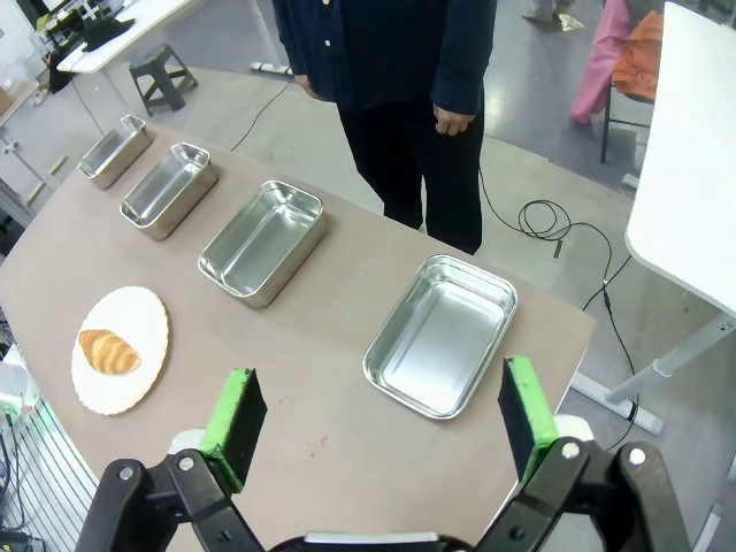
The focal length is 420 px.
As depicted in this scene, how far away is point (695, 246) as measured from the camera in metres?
0.508

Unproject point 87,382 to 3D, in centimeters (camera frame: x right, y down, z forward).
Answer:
(-46.5, 16.3, 56.3)

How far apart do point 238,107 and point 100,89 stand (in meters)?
1.913

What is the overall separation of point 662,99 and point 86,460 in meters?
1.285

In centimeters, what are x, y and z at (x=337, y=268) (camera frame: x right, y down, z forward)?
(-4.4, -2.2, 58.9)

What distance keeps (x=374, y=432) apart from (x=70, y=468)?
69.3 centimetres

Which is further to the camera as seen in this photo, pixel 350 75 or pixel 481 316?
pixel 350 75

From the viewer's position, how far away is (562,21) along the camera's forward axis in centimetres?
229.5

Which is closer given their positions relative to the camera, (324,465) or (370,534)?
(370,534)

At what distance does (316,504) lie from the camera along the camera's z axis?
44.2cm

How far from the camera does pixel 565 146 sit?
5.799ft

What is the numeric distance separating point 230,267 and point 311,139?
161.2 centimetres

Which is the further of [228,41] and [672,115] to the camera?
[228,41]

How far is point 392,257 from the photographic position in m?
0.582

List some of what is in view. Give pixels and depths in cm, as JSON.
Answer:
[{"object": "bread", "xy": [109, 351], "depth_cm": 55.6}]

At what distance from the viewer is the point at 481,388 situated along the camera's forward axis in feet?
1.570

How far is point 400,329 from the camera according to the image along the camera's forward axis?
519 millimetres

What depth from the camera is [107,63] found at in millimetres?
1315
